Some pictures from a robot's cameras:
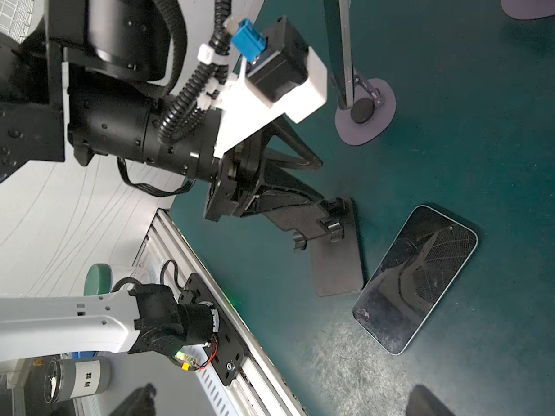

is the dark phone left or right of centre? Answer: right
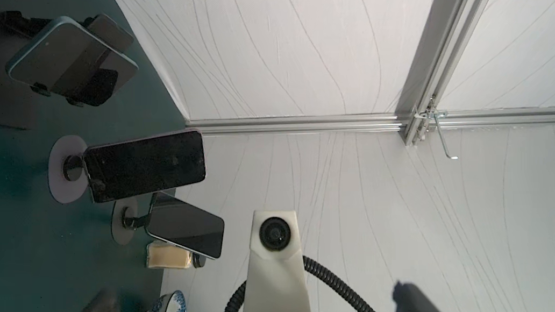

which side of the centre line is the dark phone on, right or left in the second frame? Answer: left
